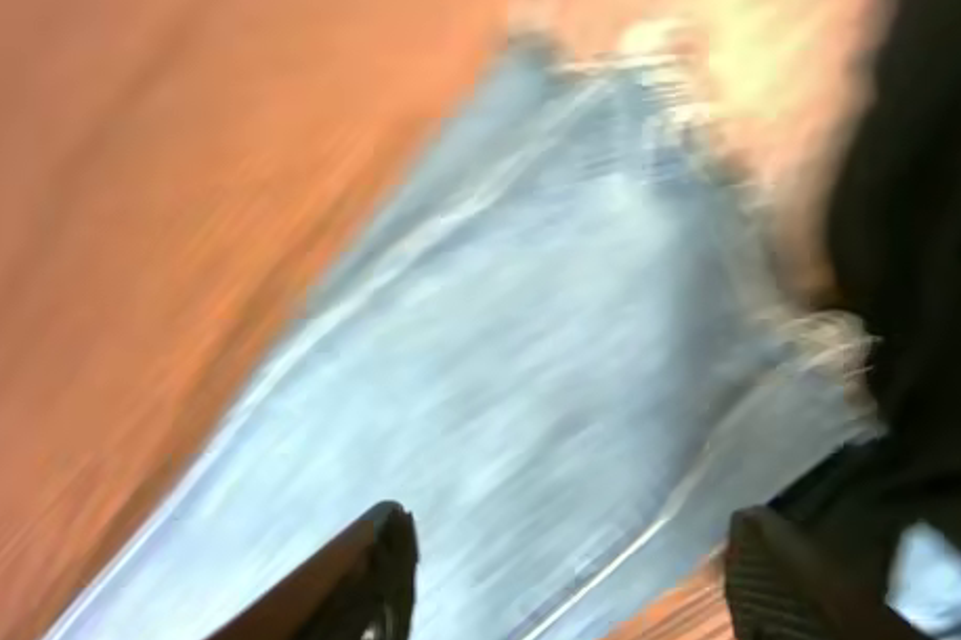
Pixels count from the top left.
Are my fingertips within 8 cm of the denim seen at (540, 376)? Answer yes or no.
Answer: No
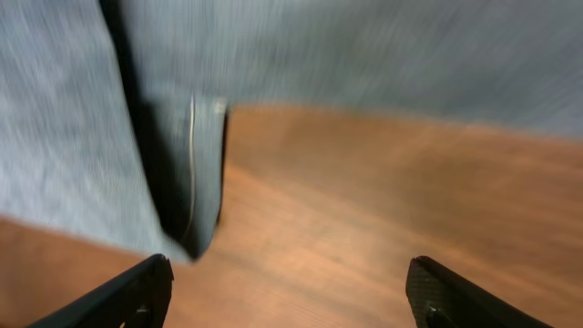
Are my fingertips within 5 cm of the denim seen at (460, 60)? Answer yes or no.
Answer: No
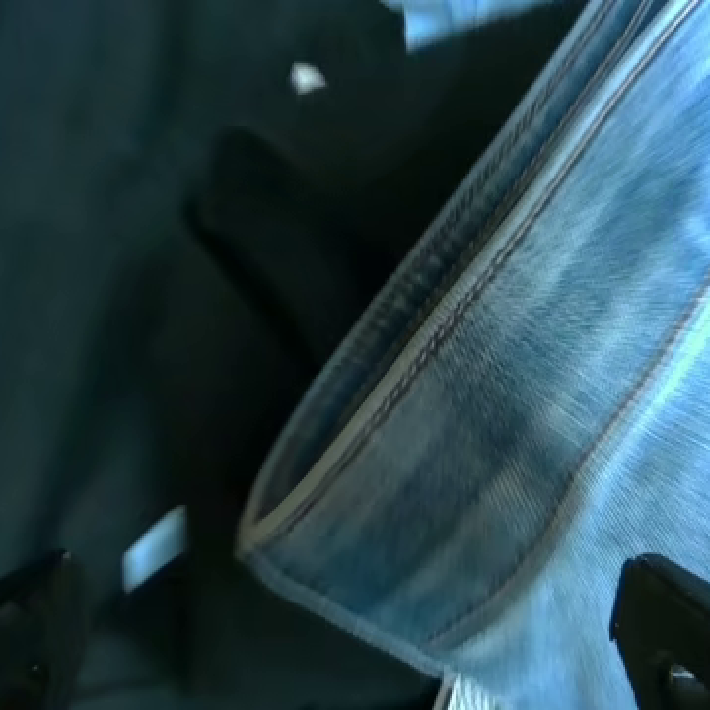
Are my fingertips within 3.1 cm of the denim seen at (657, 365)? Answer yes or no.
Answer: No
